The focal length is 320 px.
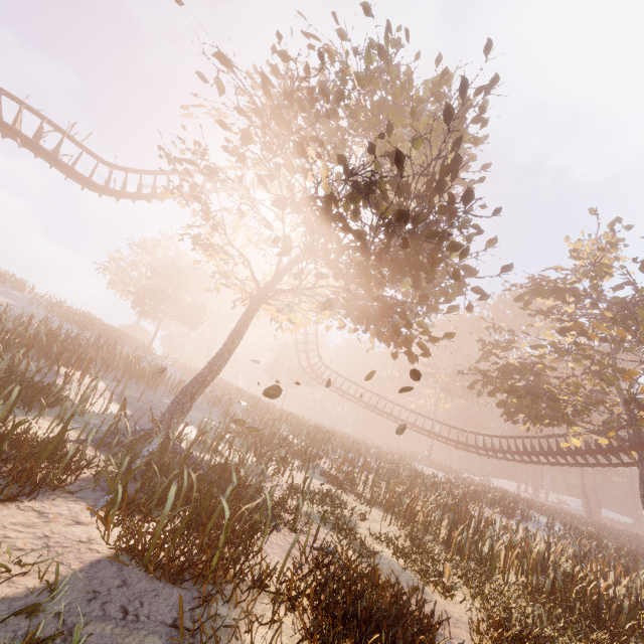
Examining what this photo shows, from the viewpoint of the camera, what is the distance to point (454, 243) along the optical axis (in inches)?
281

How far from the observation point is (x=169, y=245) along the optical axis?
53781 millimetres

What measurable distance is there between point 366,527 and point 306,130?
13175 mm

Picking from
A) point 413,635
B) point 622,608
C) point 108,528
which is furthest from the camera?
point 622,608

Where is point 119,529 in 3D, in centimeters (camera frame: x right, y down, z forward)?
(-306, 314, 486)

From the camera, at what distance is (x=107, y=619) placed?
329 centimetres

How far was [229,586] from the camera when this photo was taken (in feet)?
14.9

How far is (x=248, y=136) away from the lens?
8.20m

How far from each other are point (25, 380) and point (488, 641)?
1279 centimetres

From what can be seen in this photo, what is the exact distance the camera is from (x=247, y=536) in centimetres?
523

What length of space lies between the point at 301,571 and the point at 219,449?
7009mm

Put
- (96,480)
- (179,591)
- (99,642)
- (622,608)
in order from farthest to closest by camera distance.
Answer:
(622,608) → (96,480) → (179,591) → (99,642)

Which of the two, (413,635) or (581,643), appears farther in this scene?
(581,643)

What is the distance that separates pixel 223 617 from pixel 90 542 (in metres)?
2.06

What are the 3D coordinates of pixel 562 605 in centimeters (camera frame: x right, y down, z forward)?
(616, 724, 823)

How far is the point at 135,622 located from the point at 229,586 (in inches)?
57.9

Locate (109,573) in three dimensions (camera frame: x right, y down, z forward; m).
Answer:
(-2.59, 3.06, 3.92)

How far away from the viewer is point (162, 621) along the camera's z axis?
3520 millimetres

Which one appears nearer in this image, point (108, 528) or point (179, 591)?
point (179, 591)

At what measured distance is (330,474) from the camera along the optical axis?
1416 cm

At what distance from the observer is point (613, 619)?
8.98 meters

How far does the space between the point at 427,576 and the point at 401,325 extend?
6695 mm
